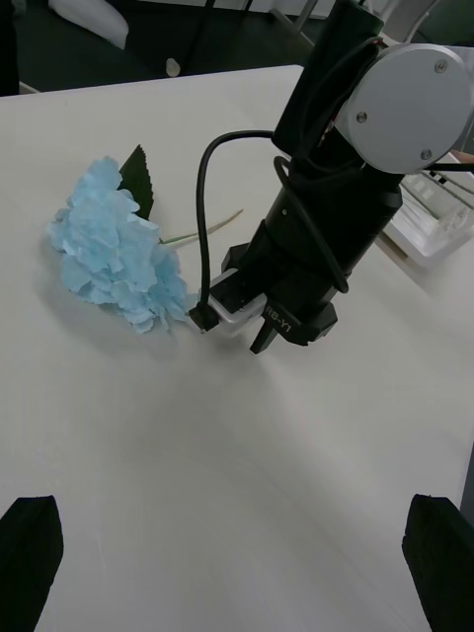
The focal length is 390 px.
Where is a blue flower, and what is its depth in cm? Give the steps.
Position in the image: (103, 247)
Edges: (71, 194), (153, 320)
Size in pixels = √((153 − 71)² + (320 − 194)²) = 150 px
Real size ≈ 13.8 cm
Depth = focal length × real size / size in pixels = 390 × 13.8 / 150 = 35.9 cm
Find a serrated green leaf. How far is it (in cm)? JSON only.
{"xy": [135, 176], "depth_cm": 37.6}
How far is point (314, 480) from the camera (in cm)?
38.7
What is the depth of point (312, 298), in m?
0.32
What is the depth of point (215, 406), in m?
0.38
